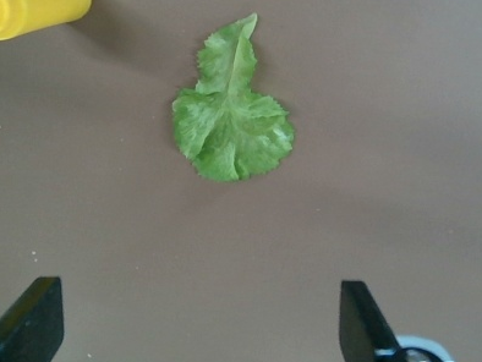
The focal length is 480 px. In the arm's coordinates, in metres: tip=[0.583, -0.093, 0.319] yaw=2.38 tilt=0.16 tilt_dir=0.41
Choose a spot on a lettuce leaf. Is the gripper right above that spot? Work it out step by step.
Lettuce leaf: at (230, 108)
Where the gripper would land: (242, 96)
Offset right in the picture ≈ -0.012 m
Offset up in the picture ≈ -0.012 m
Picture right, in the arm's axes = (cos(yaw), sin(yaw)) = (cos(2.38), sin(2.38)) = (-0.724, 0.690)
Picture up, in the arm's axes = (-sin(yaw), cos(yaw)) = (-0.690, -0.724)
Move = offset right × picture right + offset up × picture up = -0.012 × (-0.724, 0.690) + (-0.012) × (-0.690, -0.724) = (0.017, 0.000) m
Goal = tip + move = (0.583, -0.093) + (0.017, 0.000) = (0.600, -0.093) m
Distance to move = √(0.017² + 0.000²) = 0.017 m
Lined up (within 0.02 m)? 0.017 < 0.02, so yes
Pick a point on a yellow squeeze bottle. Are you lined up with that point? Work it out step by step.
Yellow squeeze bottle: at (25, 1)
Where the gripper would land: (242, 96)
Offset right in the picture ≈ -0.147 m
Offset up in the picture ≈ 0.095 m
Picture right, in the arm's axes = (cos(yaw), sin(yaw)) = (cos(2.38), sin(2.38)) = (-0.724, 0.690)
Picture up, in the arm's axes = (-sin(yaw), cos(yaw)) = (-0.690, -0.724)
Move = offset right × picture right + offset up × picture up = -0.147 × (-0.724, 0.690) + 0.095 × (-0.690, -0.724) = (0.041, -0.170) m
Goal = tip + move = (0.583, -0.093) + (0.041, -0.170) = (0.624, -0.263) m
Distance to move = √(0.041² + (-0.170)²) = 0.175 m
Lined up (within 0.02 m)? 0.175 ≥ 0.02, so no
